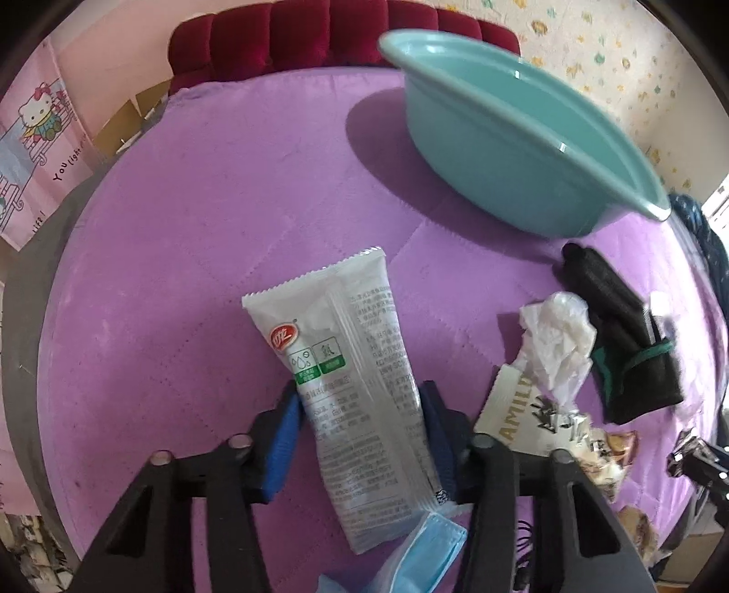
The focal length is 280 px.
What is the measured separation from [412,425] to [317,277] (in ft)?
0.24

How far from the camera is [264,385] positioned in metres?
0.13

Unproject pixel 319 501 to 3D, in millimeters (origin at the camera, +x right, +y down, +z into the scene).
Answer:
(-19, 88, 112)

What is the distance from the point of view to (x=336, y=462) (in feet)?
0.34

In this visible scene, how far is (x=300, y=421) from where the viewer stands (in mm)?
109

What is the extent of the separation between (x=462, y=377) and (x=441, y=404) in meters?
0.05

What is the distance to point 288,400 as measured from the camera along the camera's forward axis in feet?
0.34

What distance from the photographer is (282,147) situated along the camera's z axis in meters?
0.20

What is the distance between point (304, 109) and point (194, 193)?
14.5 cm

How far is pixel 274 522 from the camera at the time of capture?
10.5 cm

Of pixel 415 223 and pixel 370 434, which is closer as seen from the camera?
pixel 370 434

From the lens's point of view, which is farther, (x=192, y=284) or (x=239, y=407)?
(x=192, y=284)

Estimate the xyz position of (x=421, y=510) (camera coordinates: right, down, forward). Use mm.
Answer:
(26, 81, 94)

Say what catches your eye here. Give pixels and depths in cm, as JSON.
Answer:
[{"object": "white printed packet", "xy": [346, 365], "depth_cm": 11.0}, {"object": "blue face mask", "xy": [424, 548], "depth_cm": 8.7}]

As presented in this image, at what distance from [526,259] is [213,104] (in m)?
0.35

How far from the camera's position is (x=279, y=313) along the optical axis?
0.378 feet

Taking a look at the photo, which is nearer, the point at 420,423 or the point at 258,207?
the point at 420,423

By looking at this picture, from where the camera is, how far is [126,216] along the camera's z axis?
0.16 metres
